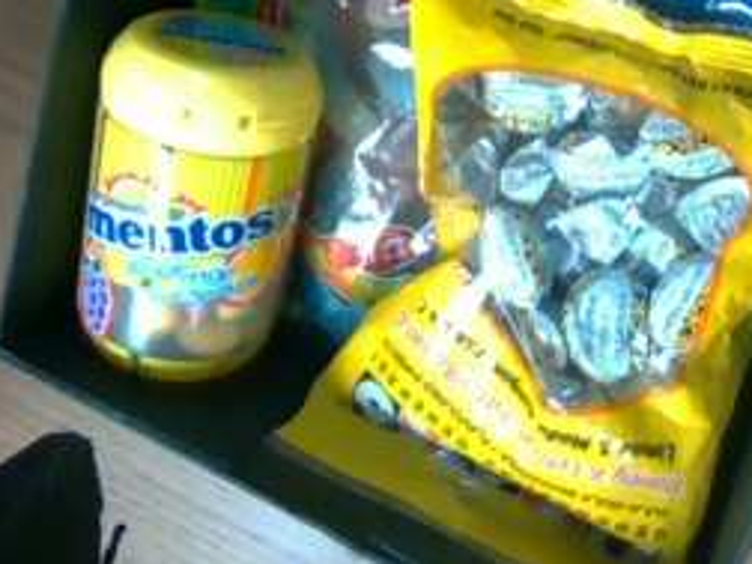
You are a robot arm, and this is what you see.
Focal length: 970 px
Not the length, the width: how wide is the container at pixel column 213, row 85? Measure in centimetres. I'd say 5.3 cm.
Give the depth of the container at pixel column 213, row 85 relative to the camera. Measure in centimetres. 23.8 cm or so.
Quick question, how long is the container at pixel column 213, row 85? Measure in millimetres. It's 99 mm long.
